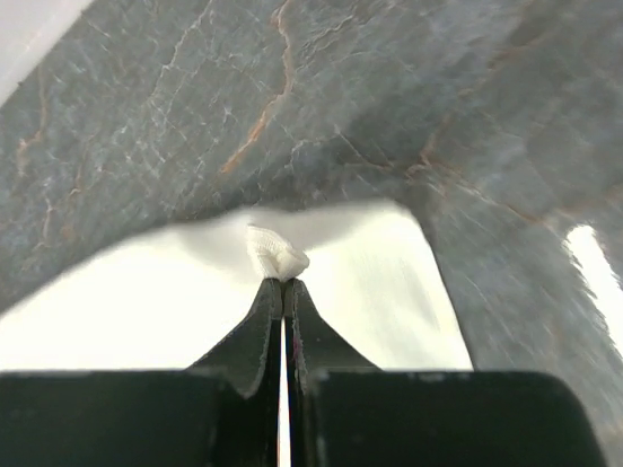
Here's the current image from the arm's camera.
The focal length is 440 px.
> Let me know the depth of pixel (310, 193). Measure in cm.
Around 27.2 cm.
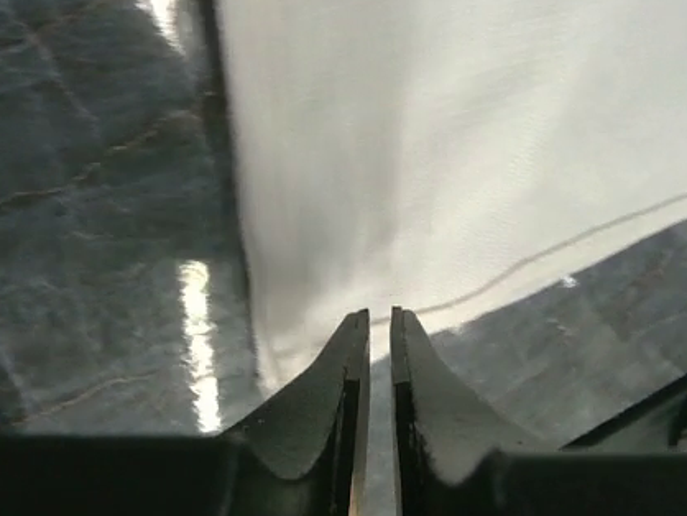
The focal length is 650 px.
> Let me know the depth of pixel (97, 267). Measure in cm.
Around 12.4 cm.
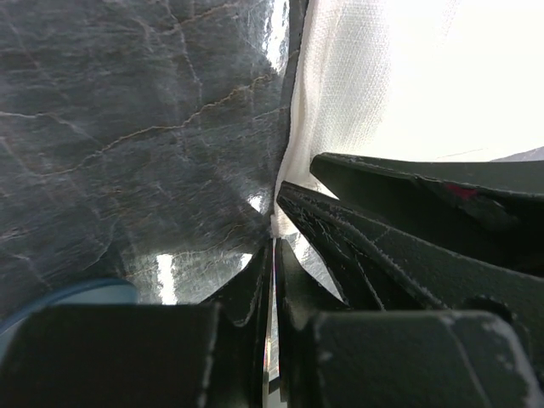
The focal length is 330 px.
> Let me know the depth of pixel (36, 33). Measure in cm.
Around 6.6 cm.
